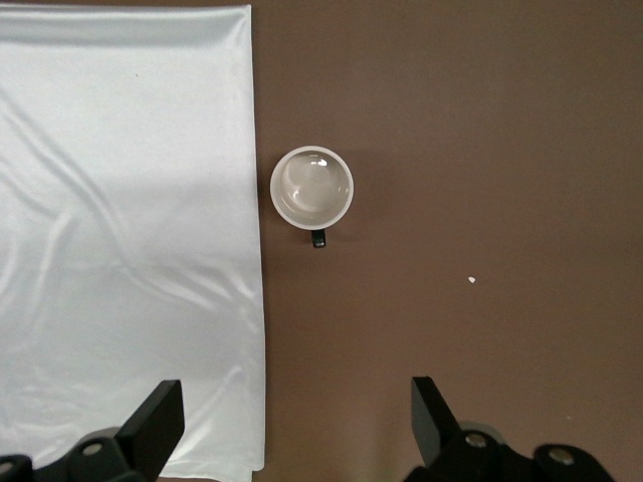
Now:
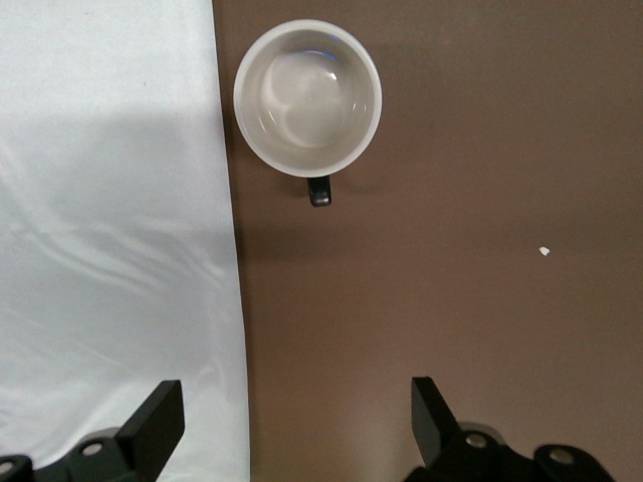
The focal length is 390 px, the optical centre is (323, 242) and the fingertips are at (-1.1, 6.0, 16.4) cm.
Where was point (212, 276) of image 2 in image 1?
[245, 298]
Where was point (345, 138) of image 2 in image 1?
[334, 206]
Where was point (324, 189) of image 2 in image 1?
[321, 237]
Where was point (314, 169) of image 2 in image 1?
[315, 224]
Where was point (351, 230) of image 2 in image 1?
[339, 265]
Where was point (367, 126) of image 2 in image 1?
[346, 199]
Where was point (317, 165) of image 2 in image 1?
[317, 222]
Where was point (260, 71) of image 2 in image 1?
[283, 168]
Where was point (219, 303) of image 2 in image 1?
[248, 318]
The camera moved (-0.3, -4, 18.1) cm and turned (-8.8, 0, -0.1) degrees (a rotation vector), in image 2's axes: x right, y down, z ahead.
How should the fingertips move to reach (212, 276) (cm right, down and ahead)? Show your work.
Same point in image 1: (245, 298)
Lens distortion: small
With the camera's turn undone = (245, 298) rotated by (8.8, 0, 0.1) degrees = (246, 238)
Shift in y = 238 - 276 = -38 px
Pixels from centre = 238 - 242 = -4 px
Depth = (focal length × move down - pixels from centre × move ahead) / shift = (390 × (-4) - (-4) × 18.1) / (-38) = (-1560 - (-72.4)) / (-38) = -1487.6 / (-38) = 39.1 cm
Right of the camera = (x - centre x) × depth / focal length = (212 - 323) × 39.1 / 390 = -11.1 cm
Down from the camera = (y - centre y) × depth / focal length = (276 - 242) × 39.1 / 390 = 3.4 cm
From the fingertips = (right, down, depth) - fingertips = (-11.1, 3.4, 39.1) - (-1.1, 6.0, 16.4) = (-10.0, -2.6, 22.7) cm
Between the fingers? no
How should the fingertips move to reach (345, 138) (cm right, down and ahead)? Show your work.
Same point in image 1: (334, 206)
Lens distortion: small, but the point shifts too little to triangulate reliably
Depth ≈ 32.6 cm
Right of the camera = (x - centre x) × depth / focal length = (345 - 323) × 32.6 / 390 = 1.8 cm
Down from the camera = (y - centre y) × depth / focal length = (138 - 242) × 32.6 / 390 = -8.7 cm
From the fingertips = (right, down, depth) - fingertips = (1.8, -8.7, 32.6) - (-1.1, 6.0, 16.4) = (2.9, -14.7, 16.2) cm
Between the fingers? no
